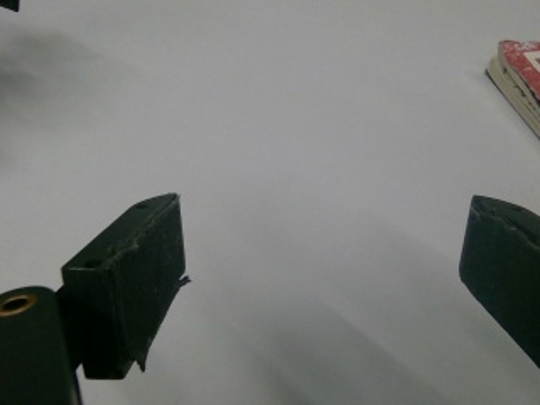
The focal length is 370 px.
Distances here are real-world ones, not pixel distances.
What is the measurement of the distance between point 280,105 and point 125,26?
0.170 metres

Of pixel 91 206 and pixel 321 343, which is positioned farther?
pixel 91 206

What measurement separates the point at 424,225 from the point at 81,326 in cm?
13.2

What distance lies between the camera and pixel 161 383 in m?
0.121

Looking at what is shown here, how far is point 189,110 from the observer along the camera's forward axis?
0.219 m

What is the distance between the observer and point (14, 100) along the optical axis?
0.787ft

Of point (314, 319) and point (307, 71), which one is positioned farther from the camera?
point (307, 71)

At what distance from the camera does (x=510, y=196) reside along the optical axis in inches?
6.26

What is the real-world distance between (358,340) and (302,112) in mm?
131

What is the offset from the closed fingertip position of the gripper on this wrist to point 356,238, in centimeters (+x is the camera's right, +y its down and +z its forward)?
(2.1, 0.9, 4.0)

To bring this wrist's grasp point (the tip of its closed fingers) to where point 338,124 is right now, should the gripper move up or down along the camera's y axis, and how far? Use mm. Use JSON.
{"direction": "up", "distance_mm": 50}

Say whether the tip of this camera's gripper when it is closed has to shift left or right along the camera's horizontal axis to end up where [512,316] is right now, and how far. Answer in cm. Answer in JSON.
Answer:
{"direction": "right", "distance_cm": 3.7}

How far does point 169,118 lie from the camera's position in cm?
21.6

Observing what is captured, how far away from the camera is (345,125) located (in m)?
0.199

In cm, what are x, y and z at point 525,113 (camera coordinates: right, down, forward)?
(13.9, -4.8, 19.1)

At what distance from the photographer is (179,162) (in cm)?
19.0

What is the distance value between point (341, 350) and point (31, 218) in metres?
0.150

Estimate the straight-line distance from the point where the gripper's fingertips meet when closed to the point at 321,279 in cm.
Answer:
3.8

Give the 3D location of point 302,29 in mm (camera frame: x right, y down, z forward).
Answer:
(25, -131, 276)

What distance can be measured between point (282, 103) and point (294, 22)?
4.19 inches

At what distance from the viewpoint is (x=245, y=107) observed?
217mm

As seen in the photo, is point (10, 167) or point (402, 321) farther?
point (10, 167)

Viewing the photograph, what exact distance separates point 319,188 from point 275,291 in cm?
5.6

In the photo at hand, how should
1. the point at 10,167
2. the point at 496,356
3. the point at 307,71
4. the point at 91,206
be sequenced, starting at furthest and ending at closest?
the point at 307,71 → the point at 10,167 → the point at 91,206 → the point at 496,356

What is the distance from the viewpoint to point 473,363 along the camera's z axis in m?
0.117

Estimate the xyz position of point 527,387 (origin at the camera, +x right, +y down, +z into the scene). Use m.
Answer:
(0.082, 0.059, 0.111)

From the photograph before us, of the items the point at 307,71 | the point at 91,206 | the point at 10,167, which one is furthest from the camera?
the point at 307,71
